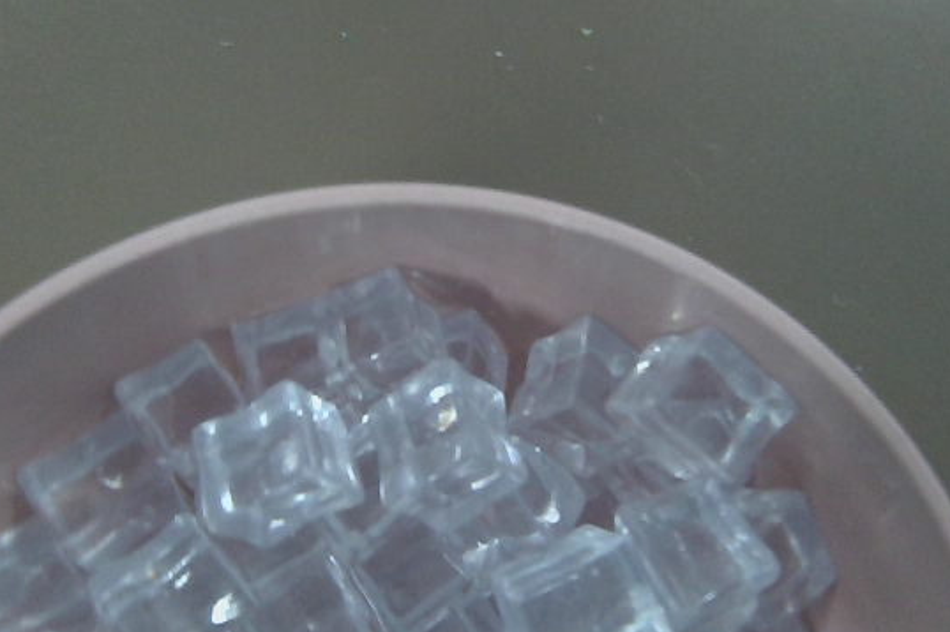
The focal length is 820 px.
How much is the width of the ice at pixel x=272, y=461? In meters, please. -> 0.032 m.
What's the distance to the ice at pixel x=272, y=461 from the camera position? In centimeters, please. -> 16.8 cm.
